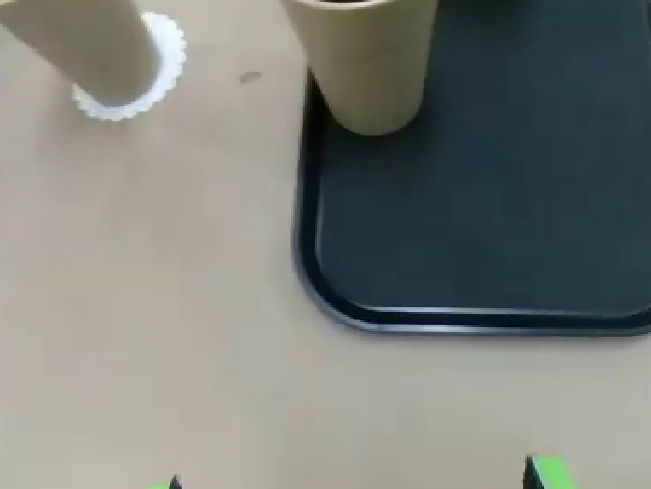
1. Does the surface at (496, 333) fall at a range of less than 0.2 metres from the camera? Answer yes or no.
No.
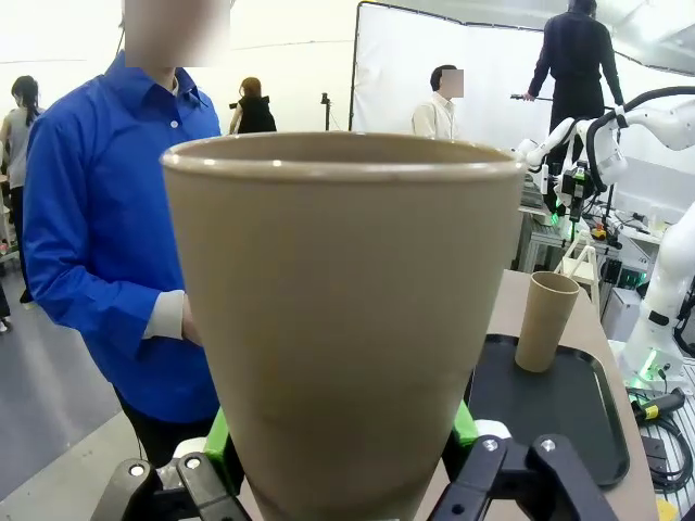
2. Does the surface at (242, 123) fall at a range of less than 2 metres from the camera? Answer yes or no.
No.
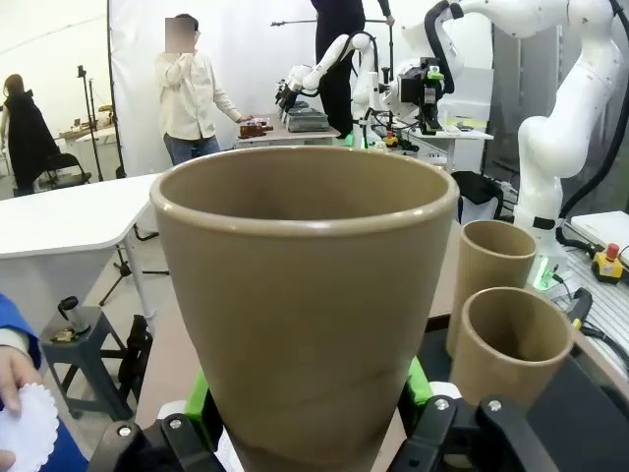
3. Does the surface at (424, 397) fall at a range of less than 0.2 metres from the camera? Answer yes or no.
Yes.
